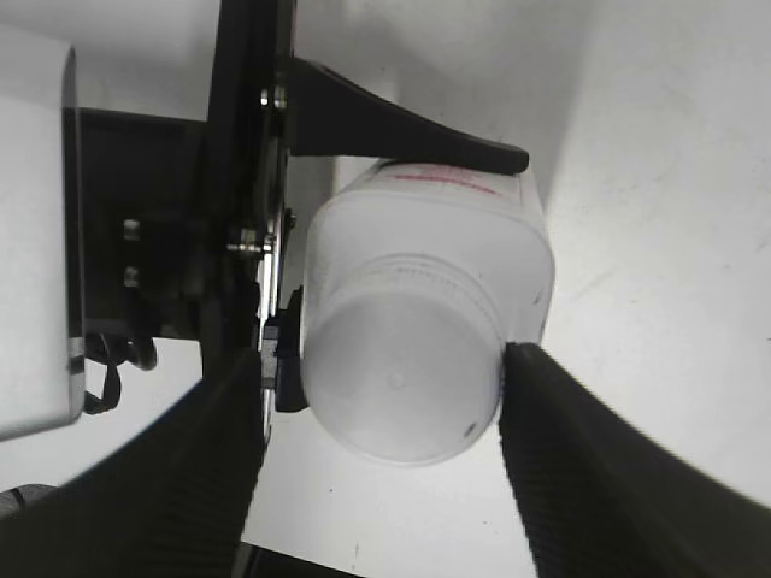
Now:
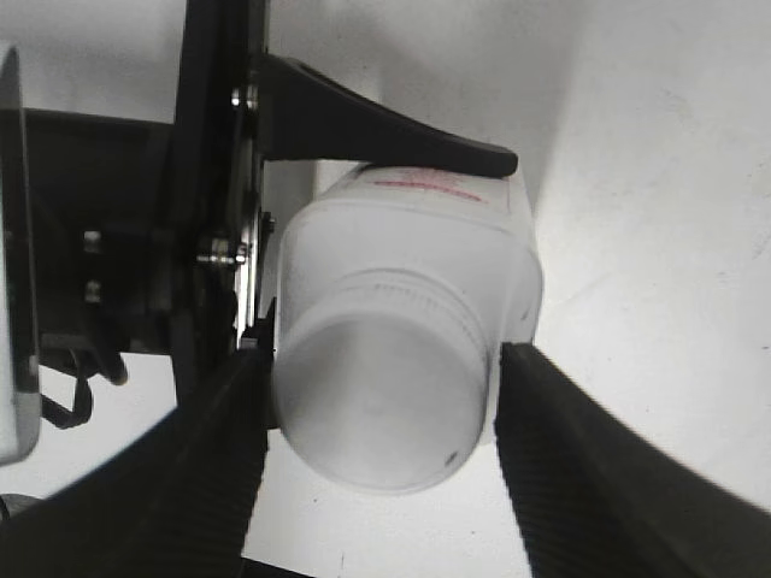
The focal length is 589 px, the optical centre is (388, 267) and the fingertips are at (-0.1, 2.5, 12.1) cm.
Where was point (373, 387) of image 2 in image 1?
[397, 362]
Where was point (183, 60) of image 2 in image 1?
[216, 62]
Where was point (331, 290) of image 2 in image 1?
[357, 274]
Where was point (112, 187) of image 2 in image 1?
[150, 179]
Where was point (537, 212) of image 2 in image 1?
[548, 208]
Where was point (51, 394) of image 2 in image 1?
[87, 376]
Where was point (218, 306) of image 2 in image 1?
[243, 295]
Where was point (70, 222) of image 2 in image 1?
[111, 211]
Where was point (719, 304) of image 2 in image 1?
[721, 297]
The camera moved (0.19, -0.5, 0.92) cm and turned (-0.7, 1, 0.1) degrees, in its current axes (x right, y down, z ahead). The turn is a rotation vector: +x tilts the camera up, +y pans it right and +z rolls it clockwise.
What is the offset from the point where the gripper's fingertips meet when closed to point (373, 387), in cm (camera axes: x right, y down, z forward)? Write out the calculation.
Same point in image 1: (397, 362)
Lens distortion: small
Corrected for the turn = (397, 362) rotated by (0.7, -1, -0.1) degrees = (387, 355)
Parallax in y = 355 − 387 = -32 px
Pixels from centre = 355 − 267 = 88 px
Depth = (focal length × move down − pixels from centre × move ahead) / parallax = (589 × (-0.5) − 88 × 0.92) / (-32) = (-294.5 − 80.96) / (-32) = -375.46 / (-32) = 11.7 cm
Right of the camera = (x − centre x) × depth / focal length = (373 − 388) × 11.7 / 589 = -0.3 cm
Down from the camera = (y − centre y) × depth / focal length = (387 − 267) × 11.7 / 589 = 2.4 cm
Offset = (right, down, depth) − fingertips = (-0.3, 2.4, 11.7) − (-0.1, 2.5, 12.1) = (-0.2, -0.1, -0.4) cm
Between the fingers? yes
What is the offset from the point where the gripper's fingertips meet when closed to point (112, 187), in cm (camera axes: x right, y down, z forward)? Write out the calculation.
Same point in image 1: (150, 179)
Lens distortion: small
Corrected for the turn = (150, 179) rotated by (0.7, -1, -0.1) degrees = (137, 171)
Parallax in x = 137 − 112 = 25 px
Pixels from centre = 137 − 388 = -251 px
Depth = (focal length × move right − pixels from centre × move ahead) / parallax = (589 × 0.19 − (-251) × 0.92) / 25 = (111.91 − (-230.92)) / 25 = 342.83 / 25 = 13.7 cm
Right of the camera = (x − centre x) × depth / focal length = (112 − 388) × 13.7 / 589 = -6.4 cm
Down from the camera = (y − centre y) × depth / focal length = (187 − 267) × 13.7 / 589 = -1.9 cm
Offset = (right, down, depth) − fingertips = (-6.4, -1.9, 13.7) − (-0.1, 2.5, 12.1) = (-6.3, -4.4, 1.6) cm
Between the fingers? no
